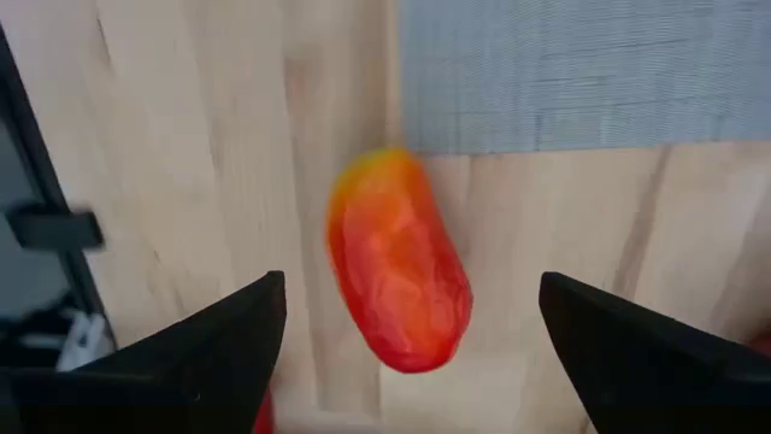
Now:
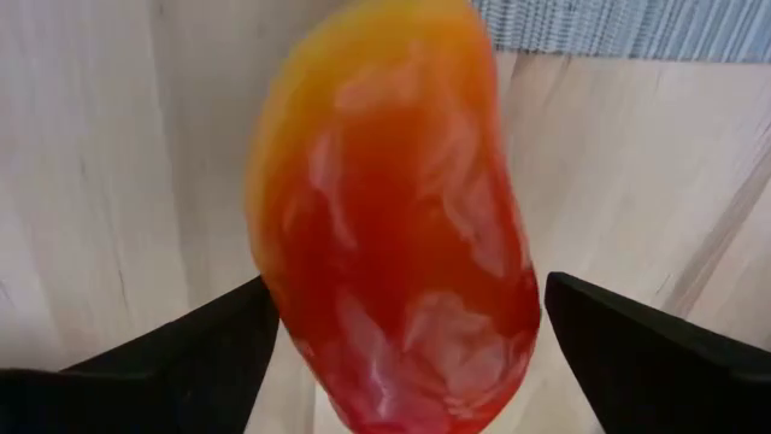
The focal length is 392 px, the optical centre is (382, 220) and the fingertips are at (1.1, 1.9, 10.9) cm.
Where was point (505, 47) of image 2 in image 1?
[461, 153]
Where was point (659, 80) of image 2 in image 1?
[558, 160]
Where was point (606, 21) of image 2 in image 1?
[516, 135]
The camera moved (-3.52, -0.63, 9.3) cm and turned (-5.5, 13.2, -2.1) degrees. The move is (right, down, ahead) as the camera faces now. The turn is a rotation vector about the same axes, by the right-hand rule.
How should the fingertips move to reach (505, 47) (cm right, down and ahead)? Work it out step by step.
Match in image 1: (461, 153)
Lens distortion: small
With the camera's turn undone = (461, 153) rotated by (5.5, -13.2, 2.1) degrees = (373, 116)
Disparity in x = 373 - 505 = -132 px
Pixels from centre = 373 - 382 = -9 px
Depth = (focal length * move right - pixels from centre * move ahead) / disparity = (392 * (-3.52) - (-9) * 9.3) / (-132) = (-1379.84 - (-83.7)) / (-132) = -1296.14 / (-132) = 9.8 cm
Right of the camera = (x - centre x) * depth / focal length = (505 - 382) * 9.8 / 392 = 3.1 cm
Down from the camera = (y - centre y) * depth / focal length = (47 - 220) * 9.8 / 392 = -4.3 cm
Offset = (right, down, depth) - fingertips = (3.1, -4.3, 9.8) - (1.1, 1.9, 10.9) = (2.0, -6.2, -1.1) cm
If I closed now, would that point be between the fingertips? no
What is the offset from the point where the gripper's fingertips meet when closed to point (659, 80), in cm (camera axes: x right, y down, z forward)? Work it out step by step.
Match in image 1: (558, 160)
Lens distortion: small
With the camera's turn undone = (558, 160) rotated by (5.5, -13.2, 2.1) degrees = (463, 131)
Disparity in x = 463 - 659 = -196 px
Pixels from centre = 463 - 382 = 81 px
Depth = (focal length * move right - pixels from centre * move ahead) / disparity = (392 * (-3.52) - 81 * 9.3) / (-196) = (-1379.84 - 753.3) / (-196) = -2133.14 / (-196) = 10.9 cm
Right of the camera = (x - centre x) * depth / focal length = (659 - 382) * 10.9 / 392 = 7.7 cm
Down from the camera = (y - centre y) * depth / focal length = (80 - 220) * 10.9 / 392 = -3.9 cm
Offset = (right, down, depth) - fingertips = (7.7, -3.9, 10.9) - (1.1, 1.9, 10.9) = (6.6, -5.8, 0.0) cm
If I closed now, would that point be between the fingertips? no
